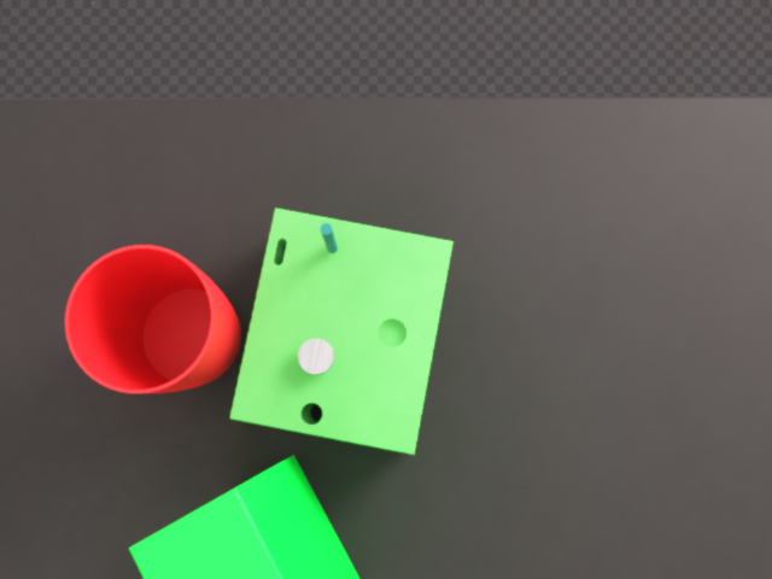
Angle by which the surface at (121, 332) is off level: 86°
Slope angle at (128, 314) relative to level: 85°
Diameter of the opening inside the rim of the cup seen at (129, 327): 2.8 inches
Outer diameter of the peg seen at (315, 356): 0.8 inches
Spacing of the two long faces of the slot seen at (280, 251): 0.2 inches
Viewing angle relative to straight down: 8°
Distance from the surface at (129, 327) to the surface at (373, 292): 6.0 inches
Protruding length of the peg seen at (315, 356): 0.4 inches
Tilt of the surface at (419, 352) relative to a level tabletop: 0°
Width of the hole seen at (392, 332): 0.6 inches
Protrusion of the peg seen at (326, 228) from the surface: 2.0 inches
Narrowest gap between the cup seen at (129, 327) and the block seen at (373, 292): 0.4 inches
